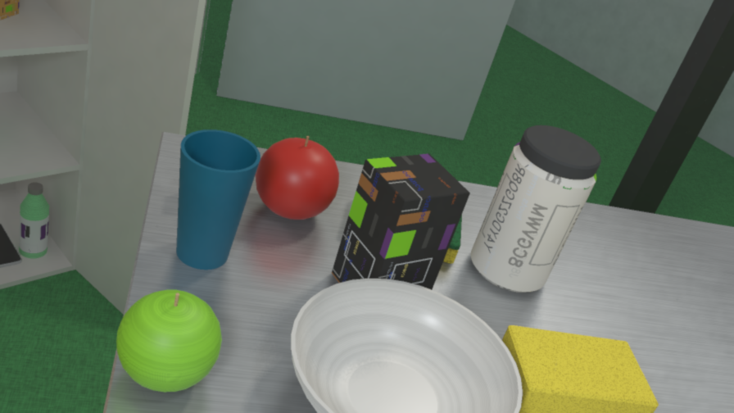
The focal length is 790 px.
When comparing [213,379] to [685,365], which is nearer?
[213,379]

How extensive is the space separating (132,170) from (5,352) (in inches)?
17.17

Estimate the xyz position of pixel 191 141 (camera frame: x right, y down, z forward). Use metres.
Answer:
(-0.146, -0.054, 0.657)

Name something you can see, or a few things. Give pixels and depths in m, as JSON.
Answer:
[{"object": "cup", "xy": [212, 194], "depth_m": 0.635}, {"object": "box", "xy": [400, 221], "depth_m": 0.636}, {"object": "jar", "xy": [535, 208], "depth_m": 0.722}]

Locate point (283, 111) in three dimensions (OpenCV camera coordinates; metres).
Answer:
(-0.283, -0.319, 2.665)

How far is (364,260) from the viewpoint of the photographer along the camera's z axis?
0.680m

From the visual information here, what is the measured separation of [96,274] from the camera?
173.1 centimetres

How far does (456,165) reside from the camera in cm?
267.1

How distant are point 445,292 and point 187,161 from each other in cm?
27.5

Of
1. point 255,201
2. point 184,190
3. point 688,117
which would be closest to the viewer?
point 184,190

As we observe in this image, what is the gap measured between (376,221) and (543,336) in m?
0.173

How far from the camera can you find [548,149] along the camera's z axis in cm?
71.2

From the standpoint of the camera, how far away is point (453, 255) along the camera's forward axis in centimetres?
78.2

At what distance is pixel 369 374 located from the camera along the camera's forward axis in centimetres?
62.9

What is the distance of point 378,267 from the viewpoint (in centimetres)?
66.4

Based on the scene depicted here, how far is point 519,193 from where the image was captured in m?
0.725

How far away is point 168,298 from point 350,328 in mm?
164

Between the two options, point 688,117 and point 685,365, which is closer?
point 685,365
